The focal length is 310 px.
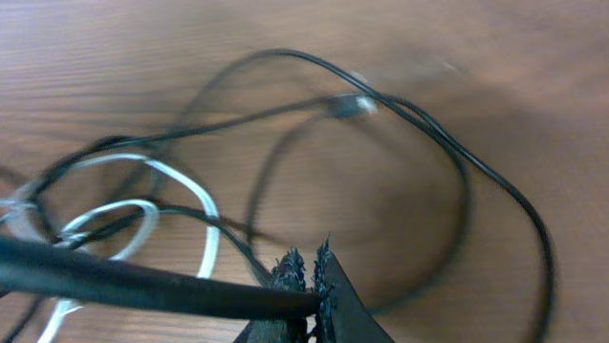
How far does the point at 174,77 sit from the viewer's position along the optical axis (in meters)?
0.275

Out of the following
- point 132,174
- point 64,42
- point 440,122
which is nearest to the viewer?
point 440,122

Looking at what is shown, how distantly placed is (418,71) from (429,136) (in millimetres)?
57

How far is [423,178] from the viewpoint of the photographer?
20.1 cm

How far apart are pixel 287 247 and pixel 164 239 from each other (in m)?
0.088

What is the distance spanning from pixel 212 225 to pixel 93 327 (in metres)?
0.099

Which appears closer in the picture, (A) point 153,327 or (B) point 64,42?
(A) point 153,327

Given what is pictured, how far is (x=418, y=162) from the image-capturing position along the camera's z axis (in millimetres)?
206

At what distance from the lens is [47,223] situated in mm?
236

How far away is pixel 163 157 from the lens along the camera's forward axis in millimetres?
242

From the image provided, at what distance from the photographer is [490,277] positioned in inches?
6.78

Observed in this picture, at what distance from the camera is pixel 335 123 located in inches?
8.98

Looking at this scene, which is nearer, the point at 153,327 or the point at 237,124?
the point at 153,327

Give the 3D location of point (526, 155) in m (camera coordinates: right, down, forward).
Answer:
(0.141, -0.010, 0.197)

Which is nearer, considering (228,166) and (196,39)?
(228,166)

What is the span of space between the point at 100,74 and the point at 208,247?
0.705 feet

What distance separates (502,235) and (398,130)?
0.091 m

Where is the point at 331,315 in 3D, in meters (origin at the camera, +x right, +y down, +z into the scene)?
(0.005, 0.028, 0.060)

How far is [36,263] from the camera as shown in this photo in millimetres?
36

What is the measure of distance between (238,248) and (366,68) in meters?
0.166

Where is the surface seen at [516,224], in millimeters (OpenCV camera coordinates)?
(124, 31, 181)

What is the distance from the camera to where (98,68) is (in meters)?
0.298

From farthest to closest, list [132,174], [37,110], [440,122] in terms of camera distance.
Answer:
[37,110] > [132,174] > [440,122]
